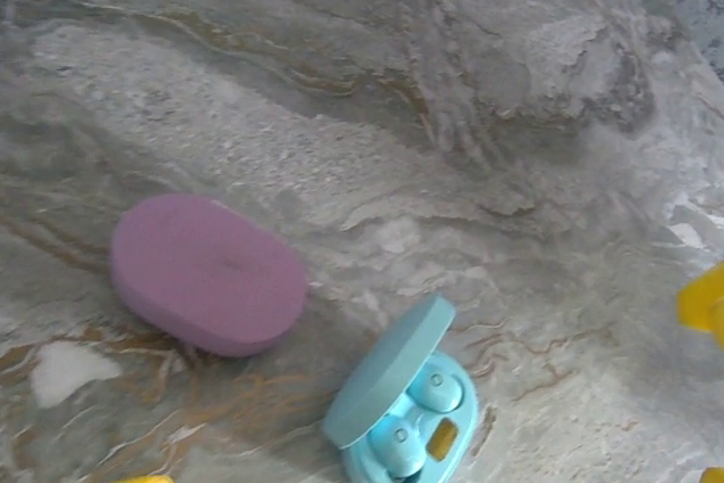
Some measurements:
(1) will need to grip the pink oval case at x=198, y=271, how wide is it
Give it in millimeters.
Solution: 58 millimeters
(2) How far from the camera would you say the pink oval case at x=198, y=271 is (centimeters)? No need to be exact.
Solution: 16 centimeters
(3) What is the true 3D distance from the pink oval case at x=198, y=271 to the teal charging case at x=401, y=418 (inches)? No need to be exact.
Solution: 3 inches
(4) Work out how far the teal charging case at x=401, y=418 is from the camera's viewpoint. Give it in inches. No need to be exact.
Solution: 7 inches
